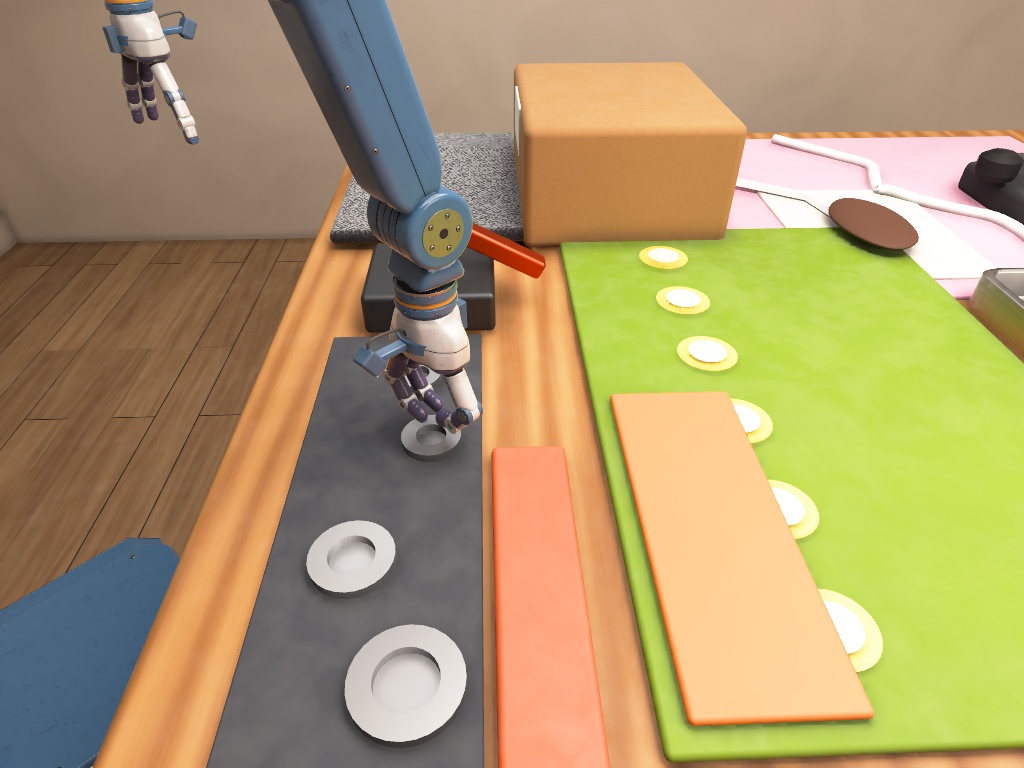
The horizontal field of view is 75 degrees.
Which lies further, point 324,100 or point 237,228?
point 237,228

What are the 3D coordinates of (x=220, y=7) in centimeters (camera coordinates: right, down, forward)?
(-96.6, -124.8, 221.6)

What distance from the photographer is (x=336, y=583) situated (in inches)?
23.13

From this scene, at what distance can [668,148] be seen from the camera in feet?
3.330

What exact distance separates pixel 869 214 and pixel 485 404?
0.769 m

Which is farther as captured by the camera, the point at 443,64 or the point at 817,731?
the point at 443,64

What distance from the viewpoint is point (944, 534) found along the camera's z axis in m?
0.633

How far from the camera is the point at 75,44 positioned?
2.267 m

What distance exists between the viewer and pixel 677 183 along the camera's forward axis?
1050 mm

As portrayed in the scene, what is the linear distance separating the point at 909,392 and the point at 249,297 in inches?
84.10

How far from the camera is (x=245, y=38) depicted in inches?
89.60

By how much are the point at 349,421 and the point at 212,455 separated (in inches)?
45.67

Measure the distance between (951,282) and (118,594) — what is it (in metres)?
1.426

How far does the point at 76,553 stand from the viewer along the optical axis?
59.35 inches

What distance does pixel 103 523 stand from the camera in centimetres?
157.5

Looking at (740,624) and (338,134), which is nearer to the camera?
(338,134)

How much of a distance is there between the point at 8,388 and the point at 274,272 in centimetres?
91.3

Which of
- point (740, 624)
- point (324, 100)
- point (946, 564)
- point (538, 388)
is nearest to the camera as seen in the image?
point (324, 100)

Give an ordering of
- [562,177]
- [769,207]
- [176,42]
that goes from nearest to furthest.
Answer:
1. [562,177]
2. [769,207]
3. [176,42]

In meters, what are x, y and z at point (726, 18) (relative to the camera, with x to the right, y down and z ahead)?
(0.737, -1.255, 2.296)

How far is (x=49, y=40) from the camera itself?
2.256 m

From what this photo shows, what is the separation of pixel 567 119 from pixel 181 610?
0.832 metres

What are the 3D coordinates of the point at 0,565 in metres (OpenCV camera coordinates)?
(-1.134, 0.402, 1.482)
